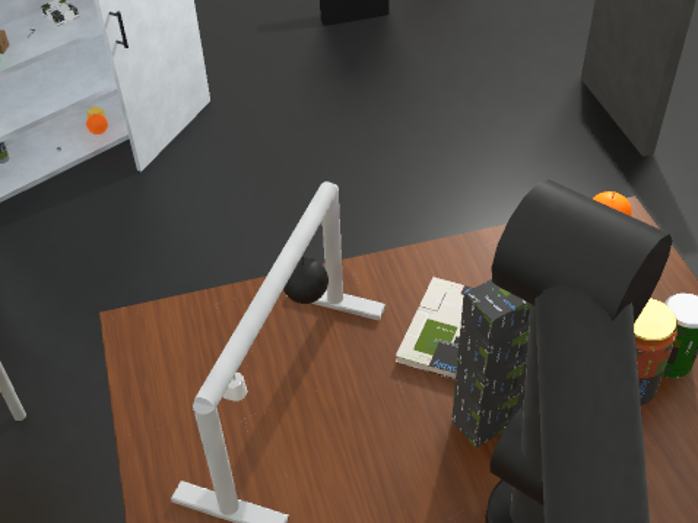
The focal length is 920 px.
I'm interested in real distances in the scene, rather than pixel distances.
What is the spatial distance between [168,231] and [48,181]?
1.481ft

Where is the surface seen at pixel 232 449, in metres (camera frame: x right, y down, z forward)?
(-0.164, 0.265, 1.288)

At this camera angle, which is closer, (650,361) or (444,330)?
(650,361)

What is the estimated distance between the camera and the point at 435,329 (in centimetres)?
141.4

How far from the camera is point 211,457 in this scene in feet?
3.625

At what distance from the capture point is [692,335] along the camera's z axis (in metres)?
1.279

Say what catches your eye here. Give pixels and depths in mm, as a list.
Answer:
- ball [307, 281]: 1266 mm
- can [688, 332]: 1276 mm

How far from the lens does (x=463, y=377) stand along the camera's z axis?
121.7 cm

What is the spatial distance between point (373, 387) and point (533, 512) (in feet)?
1.114

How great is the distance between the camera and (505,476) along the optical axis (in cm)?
107.0

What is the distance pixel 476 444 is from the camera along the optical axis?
4.173 feet

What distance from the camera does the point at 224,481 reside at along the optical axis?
1.144m

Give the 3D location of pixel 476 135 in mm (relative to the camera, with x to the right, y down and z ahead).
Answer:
(397, -392, 2870)

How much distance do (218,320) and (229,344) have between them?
1.209ft

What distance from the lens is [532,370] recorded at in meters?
0.892

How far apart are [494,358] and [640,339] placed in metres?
0.220
